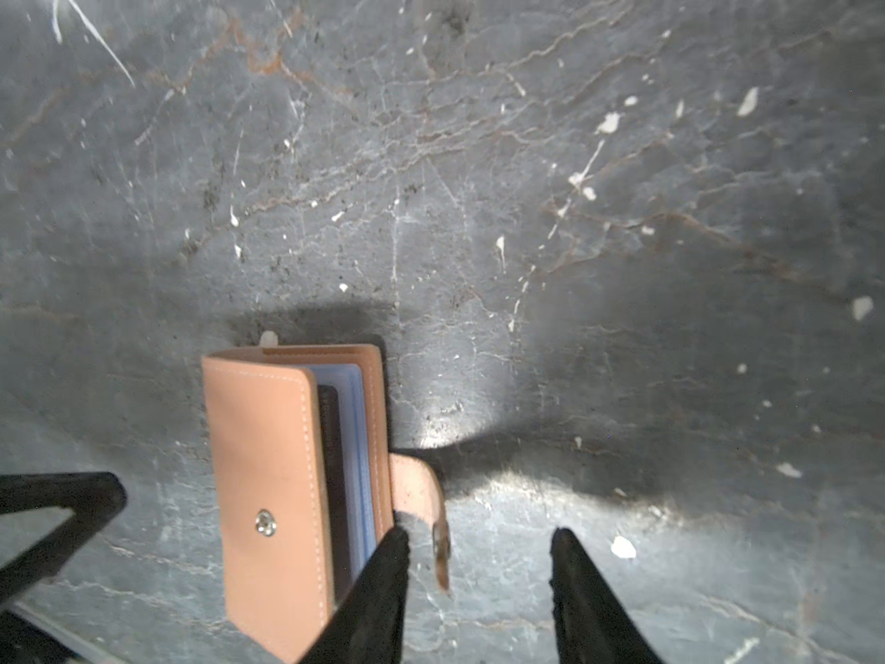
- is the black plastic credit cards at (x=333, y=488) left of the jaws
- Yep
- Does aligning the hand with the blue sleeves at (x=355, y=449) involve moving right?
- Nope
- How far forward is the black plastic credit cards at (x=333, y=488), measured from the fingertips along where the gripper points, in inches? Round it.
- 1 in
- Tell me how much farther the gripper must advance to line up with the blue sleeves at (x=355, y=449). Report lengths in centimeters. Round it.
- 4 cm
